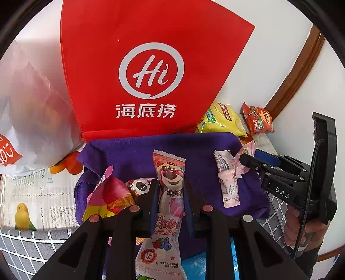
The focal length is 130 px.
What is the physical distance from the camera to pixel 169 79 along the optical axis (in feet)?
0.520

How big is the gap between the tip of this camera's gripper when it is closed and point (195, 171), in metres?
0.131

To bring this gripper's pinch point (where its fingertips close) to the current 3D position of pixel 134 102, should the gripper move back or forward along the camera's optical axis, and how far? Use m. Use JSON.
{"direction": "forward", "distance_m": 0.046}

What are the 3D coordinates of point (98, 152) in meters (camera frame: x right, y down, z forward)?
(-0.121, 0.005, 0.205)

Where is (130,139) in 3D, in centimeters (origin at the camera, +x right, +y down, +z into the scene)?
(-6.8, -1.8, 22.3)

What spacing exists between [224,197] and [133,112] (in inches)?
8.49

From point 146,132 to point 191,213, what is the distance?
7.28 inches

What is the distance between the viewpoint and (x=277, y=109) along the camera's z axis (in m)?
0.437

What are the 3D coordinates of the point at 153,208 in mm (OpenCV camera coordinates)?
(-11, 39, 82)

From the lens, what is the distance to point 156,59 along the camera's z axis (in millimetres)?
130

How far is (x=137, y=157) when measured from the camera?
0.239 metres

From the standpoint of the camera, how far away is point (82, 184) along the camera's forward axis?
15.5 cm

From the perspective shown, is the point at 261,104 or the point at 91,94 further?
the point at 261,104

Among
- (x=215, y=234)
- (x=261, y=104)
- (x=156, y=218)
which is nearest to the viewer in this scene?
(x=215, y=234)

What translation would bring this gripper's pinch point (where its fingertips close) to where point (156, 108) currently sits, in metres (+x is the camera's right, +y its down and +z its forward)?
(-0.020, -0.098, 0.067)

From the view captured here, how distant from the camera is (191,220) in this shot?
0.069 metres

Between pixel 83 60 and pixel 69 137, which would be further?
pixel 69 137

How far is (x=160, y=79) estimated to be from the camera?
0.156m

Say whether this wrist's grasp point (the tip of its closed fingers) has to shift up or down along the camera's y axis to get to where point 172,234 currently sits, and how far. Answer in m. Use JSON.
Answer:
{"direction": "down", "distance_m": 0.028}

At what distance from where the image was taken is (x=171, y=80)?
0.160 meters

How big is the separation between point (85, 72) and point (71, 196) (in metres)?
0.190

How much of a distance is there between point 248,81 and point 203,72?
295mm

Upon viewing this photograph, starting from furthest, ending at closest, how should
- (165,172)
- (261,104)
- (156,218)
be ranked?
(261,104), (165,172), (156,218)

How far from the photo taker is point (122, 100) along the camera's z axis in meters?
0.167

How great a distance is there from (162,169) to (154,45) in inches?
5.27

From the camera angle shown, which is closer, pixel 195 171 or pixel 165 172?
pixel 165 172

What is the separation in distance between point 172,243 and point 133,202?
79mm
